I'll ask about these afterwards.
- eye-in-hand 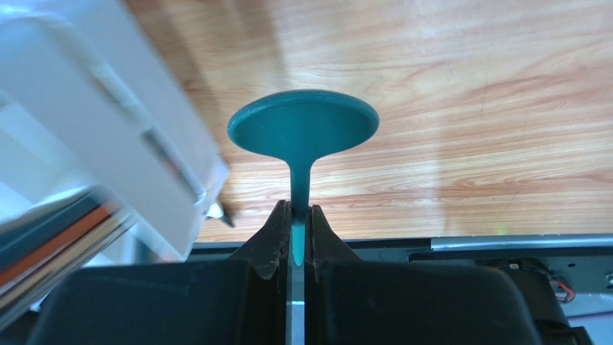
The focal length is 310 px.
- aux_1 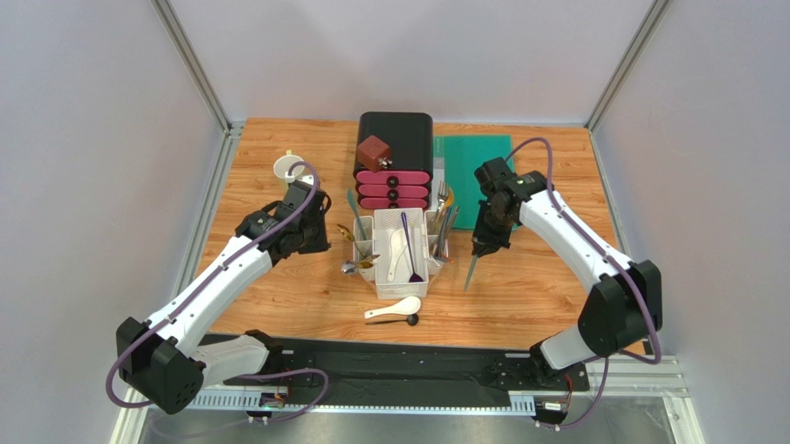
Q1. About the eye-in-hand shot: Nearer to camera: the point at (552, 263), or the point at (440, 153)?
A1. point at (440, 153)

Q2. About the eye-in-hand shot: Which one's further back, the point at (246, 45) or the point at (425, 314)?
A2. point at (246, 45)

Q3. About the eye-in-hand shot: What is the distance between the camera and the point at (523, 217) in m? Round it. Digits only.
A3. 0.28

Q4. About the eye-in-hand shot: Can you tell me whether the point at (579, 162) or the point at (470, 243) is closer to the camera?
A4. point at (579, 162)

